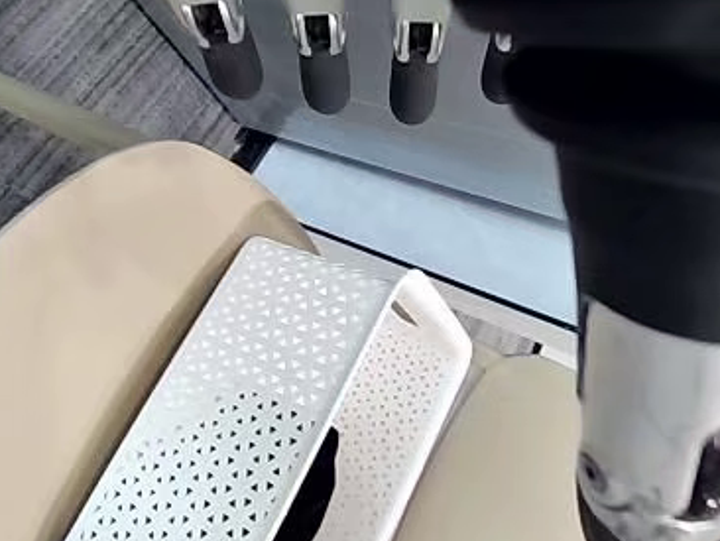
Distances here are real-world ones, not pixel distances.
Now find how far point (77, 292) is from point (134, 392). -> Roughly 7.7 centimetres.
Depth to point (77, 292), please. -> It's 36.4 centimetres away.
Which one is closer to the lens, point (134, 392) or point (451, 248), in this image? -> The nearer one is point (134, 392).
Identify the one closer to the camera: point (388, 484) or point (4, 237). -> Point (4, 237), it seems.
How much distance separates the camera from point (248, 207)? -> 42.8 centimetres.
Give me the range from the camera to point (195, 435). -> Maybe 38.1 centimetres.
